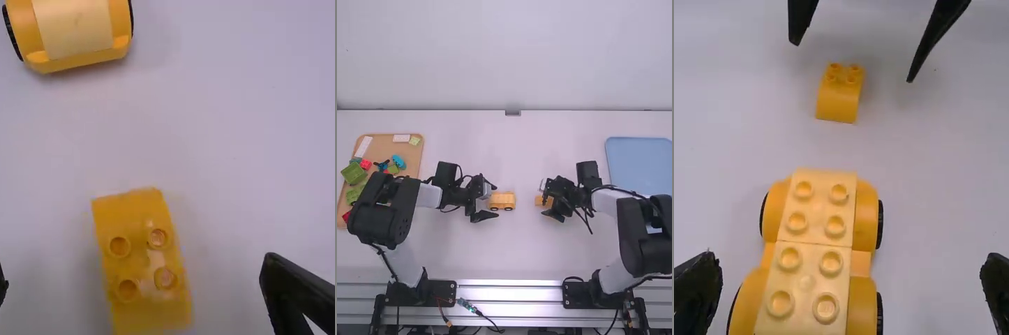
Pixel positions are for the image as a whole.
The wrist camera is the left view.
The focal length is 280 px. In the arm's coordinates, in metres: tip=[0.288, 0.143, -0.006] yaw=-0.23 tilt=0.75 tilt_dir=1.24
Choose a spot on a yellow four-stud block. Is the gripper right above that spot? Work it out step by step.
Yellow four-stud block: pixel (139, 208)
Going straight down, the gripper lands at: (130, 269)
Error right in the picture ≈ 0.005 m
Error up in the picture ≈ 0.023 m
Picture right, in the arm's axes = (cos(yaw), sin(yaw)) = (cos(-0.23), sin(-0.23)) = (0.974, -0.228)
Picture up, in the arm's axes = (-sin(yaw), cos(yaw)) = (0.228, 0.974)
Move = error right · picture right + error up · picture up = 0.005 · (0.974, -0.228) + 0.023 · (0.228, 0.974) = (0.010, 0.021) m
Goal = tip + move = (0.288, 0.143) + (0.010, 0.021) = (0.298, 0.164) m
Distance to move = √(0.010² + 0.021²) = 0.023 m
Lined up (within 0.02 m)? 0.023 ≥ 0.02, so no
